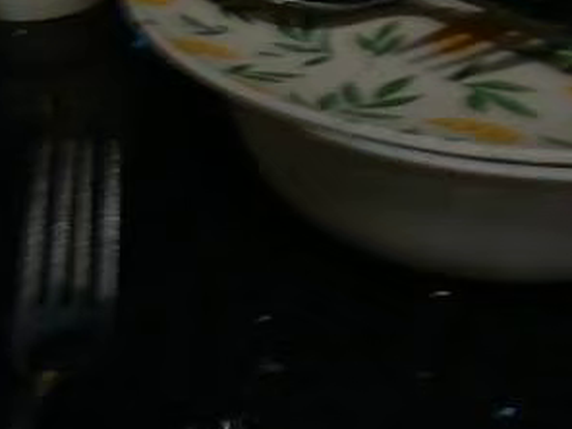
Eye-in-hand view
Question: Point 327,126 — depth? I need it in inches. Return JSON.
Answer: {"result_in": 6.1}

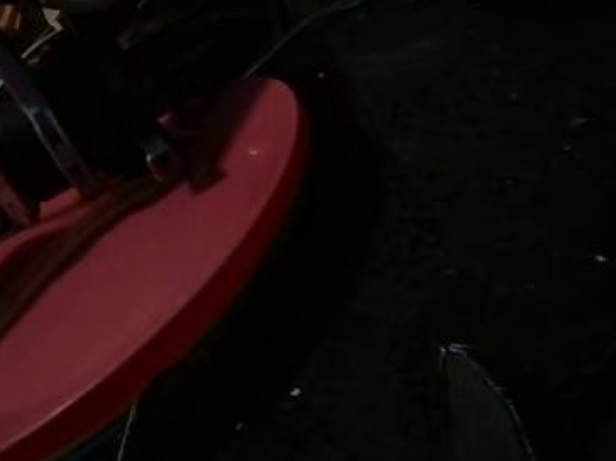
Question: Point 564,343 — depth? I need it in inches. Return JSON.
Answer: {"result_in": 6.2}

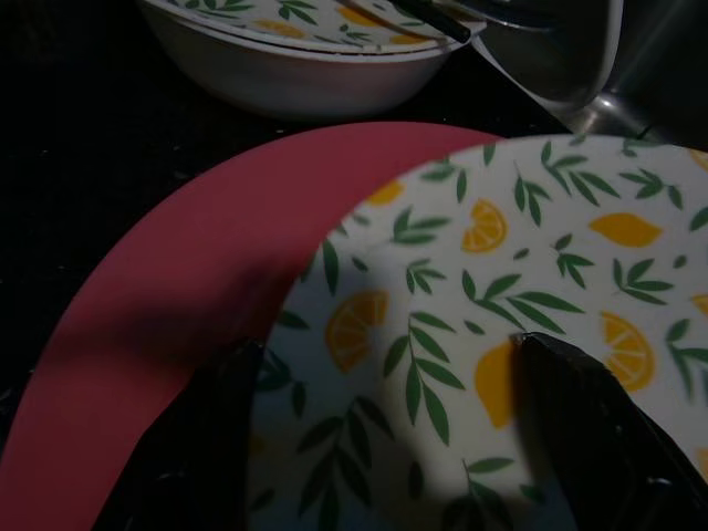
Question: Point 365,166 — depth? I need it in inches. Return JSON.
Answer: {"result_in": 5.4}

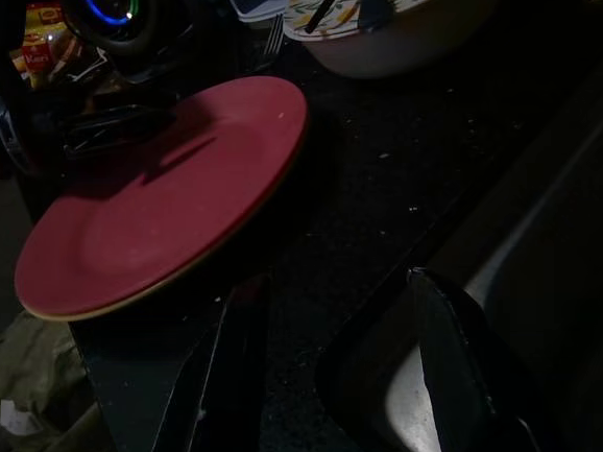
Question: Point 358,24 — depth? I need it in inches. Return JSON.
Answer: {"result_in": 8.6}

